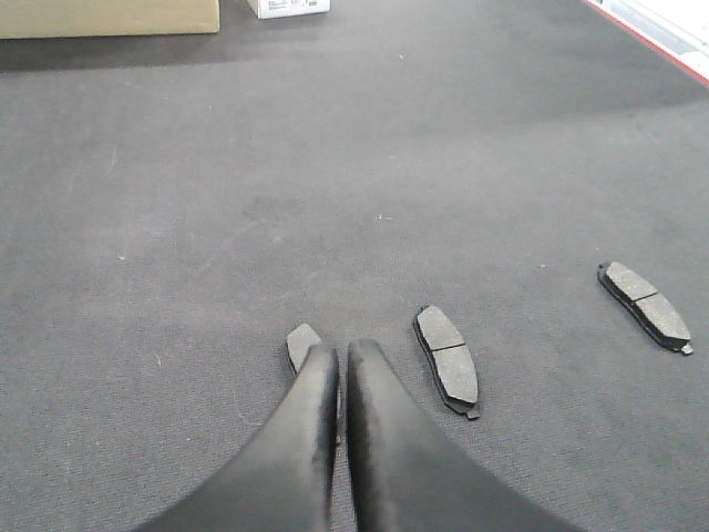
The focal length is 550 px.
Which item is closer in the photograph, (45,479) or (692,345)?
(45,479)

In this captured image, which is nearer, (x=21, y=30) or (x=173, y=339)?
(x=173, y=339)

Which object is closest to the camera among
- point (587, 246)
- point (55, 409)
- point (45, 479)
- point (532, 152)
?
point (45, 479)

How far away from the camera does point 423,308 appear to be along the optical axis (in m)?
0.52

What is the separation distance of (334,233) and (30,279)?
0.30m

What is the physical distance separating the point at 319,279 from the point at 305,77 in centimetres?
43.6

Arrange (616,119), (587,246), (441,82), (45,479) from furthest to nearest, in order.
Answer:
(441,82)
(616,119)
(587,246)
(45,479)

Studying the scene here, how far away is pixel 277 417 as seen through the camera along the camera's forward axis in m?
0.09

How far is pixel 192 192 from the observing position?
64.2 cm

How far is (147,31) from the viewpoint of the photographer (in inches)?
37.32

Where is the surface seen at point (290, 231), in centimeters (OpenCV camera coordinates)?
(-5.6, -1.4, 59.7)

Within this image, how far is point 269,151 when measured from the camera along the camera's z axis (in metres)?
0.71

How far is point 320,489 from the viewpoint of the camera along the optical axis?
7.3 cm

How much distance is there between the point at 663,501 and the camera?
40.1 centimetres

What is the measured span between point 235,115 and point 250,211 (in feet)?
0.70

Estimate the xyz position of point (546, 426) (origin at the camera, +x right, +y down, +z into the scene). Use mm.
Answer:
(163, 145, 441)

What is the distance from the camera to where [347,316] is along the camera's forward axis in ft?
1.69

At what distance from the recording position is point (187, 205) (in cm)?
62.4

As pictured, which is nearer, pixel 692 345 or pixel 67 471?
pixel 67 471

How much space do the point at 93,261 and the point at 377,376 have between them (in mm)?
519

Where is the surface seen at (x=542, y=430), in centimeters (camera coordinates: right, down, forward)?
(15.8, 14.8, 43.7)

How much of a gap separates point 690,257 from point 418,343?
1.066 ft

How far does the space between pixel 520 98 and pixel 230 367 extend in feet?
2.01
